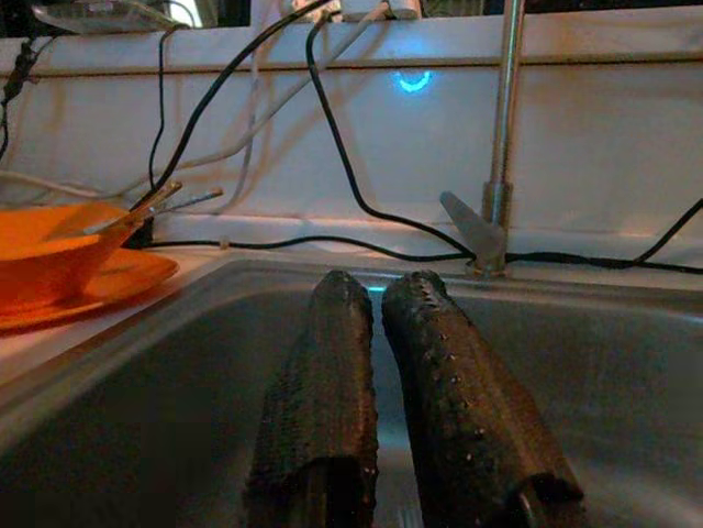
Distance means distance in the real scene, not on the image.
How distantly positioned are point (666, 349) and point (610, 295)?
0.190ft

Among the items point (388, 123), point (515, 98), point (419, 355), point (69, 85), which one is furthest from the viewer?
point (69, 85)

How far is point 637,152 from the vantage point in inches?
16.46

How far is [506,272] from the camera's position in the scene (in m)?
0.433

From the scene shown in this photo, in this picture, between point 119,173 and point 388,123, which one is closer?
point 388,123

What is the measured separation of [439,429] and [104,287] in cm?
36.9

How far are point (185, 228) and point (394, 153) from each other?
0.270 metres

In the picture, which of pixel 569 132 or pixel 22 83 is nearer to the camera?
pixel 569 132

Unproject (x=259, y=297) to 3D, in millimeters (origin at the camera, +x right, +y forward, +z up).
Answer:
(-82, 398, -36)

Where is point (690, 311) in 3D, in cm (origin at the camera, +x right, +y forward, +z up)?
(27.5, 34.9, -4.4)

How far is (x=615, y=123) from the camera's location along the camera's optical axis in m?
0.415

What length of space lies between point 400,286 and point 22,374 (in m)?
0.265

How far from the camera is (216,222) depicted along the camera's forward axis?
528 mm

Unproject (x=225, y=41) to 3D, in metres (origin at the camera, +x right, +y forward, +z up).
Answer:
(-0.128, 0.450, 0.224)

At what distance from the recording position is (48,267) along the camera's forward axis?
12.00 inches

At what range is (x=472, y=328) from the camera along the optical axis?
0.247 ft

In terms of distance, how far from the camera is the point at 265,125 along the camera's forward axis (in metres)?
0.484

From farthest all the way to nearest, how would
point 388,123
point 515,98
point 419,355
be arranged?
point 388,123
point 515,98
point 419,355

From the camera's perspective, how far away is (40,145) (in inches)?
21.91

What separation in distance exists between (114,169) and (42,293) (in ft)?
0.867

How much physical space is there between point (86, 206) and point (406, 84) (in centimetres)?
34.1

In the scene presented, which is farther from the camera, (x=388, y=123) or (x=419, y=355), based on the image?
(x=388, y=123)

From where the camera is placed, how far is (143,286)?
35.7cm
